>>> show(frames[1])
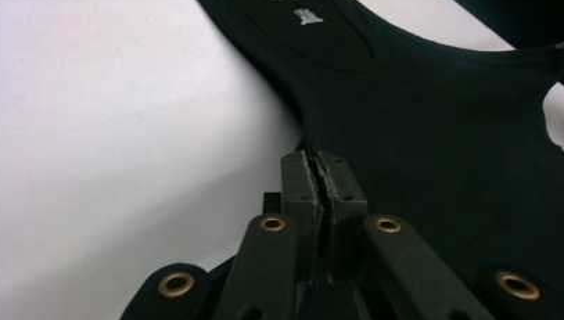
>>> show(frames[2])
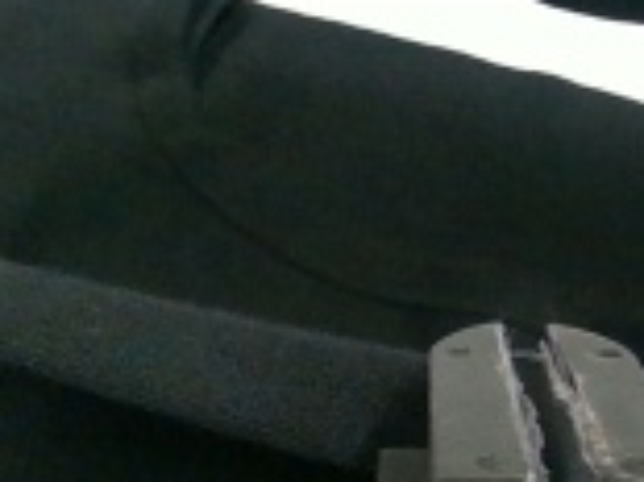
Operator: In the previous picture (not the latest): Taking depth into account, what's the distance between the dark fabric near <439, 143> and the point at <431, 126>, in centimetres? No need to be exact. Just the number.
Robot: 2
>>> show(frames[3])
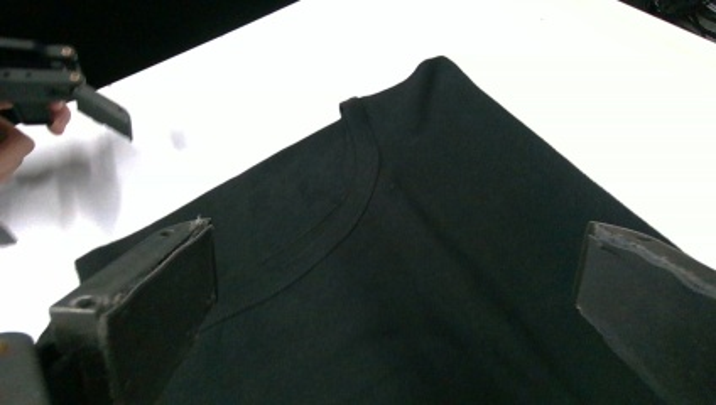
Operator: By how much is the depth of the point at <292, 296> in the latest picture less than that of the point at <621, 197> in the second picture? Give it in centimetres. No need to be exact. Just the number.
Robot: 5
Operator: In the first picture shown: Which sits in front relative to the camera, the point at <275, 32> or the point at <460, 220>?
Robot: point at <460, 220>
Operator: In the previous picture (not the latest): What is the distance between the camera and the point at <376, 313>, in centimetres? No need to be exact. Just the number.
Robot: 24
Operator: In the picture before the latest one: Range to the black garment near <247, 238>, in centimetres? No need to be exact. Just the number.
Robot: 26
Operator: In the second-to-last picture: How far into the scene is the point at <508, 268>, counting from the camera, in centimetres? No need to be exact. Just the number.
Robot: 24
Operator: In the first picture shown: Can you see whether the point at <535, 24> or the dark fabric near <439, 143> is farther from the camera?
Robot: point at <535, 24>
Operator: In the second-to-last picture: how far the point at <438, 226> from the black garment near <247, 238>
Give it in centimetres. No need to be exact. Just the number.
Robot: 5
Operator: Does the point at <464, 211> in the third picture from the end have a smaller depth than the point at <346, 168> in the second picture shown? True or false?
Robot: true
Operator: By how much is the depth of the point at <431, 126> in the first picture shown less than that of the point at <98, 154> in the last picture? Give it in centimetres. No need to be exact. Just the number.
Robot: 5
